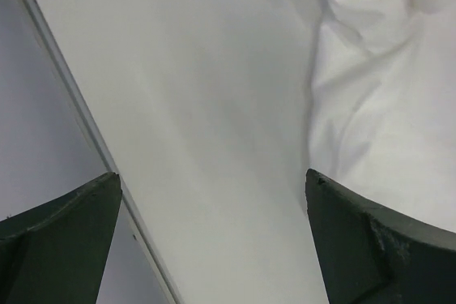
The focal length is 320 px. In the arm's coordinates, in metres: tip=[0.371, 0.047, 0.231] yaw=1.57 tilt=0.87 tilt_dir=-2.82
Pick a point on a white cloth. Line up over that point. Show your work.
White cloth: pixel (387, 130)
Spot straight below the gripper: (280, 146)
Offset right in the picture ≈ 0.103 m
Offset up in the picture ≈ 0.017 m
Picture right, in the arm's axes = (cos(yaw), sin(yaw)) = (cos(1.57), sin(1.57)) = (0.001, 1.000)
Picture up, in the arm's axes = (-sin(yaw), cos(yaw)) = (-1.000, 0.001)
Move = offset right * picture right + offset up * picture up = 0.103 * (0.001, 1.000) + 0.017 * (-1.000, 0.001) = (-0.017, 0.103) m
Target = tip + move = (0.371, 0.047) + (-0.017, 0.103) = (0.354, 0.150) m
Distance to move = sqrt((-0.017)^2 + 0.103^2) = 0.104 m
Lined up before moving (within 0.02 m)? 0.104 >= 0.02, so no
